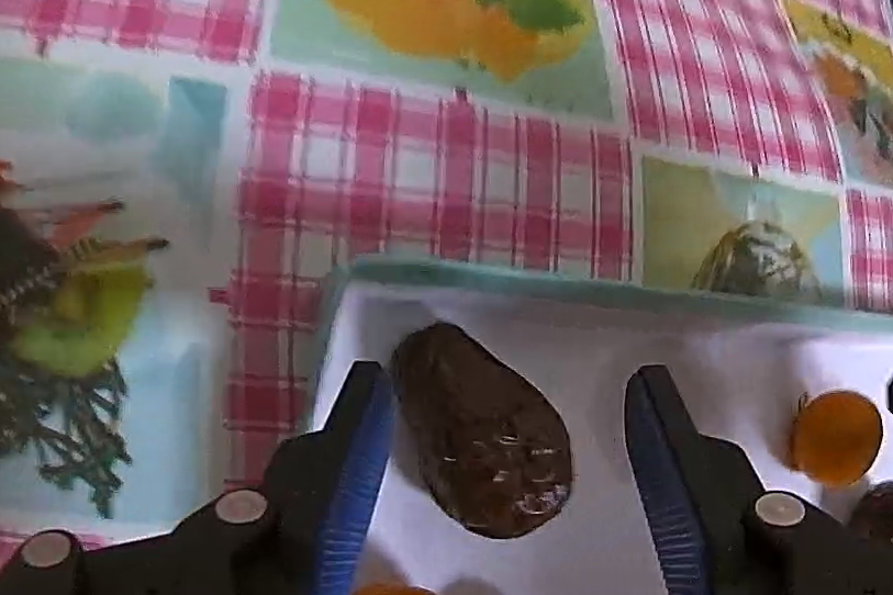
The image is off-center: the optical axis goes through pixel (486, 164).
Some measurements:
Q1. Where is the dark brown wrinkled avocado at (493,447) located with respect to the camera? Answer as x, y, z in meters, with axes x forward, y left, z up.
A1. (0.146, 0.002, -0.056)

